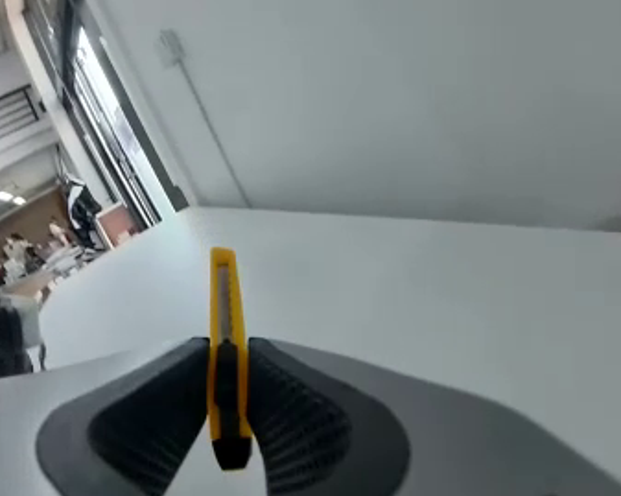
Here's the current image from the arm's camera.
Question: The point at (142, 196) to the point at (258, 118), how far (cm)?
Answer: About 235.8 centimeters.

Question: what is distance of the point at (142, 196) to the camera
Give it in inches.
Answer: Roughly 94.4 inches from the viewpoint.

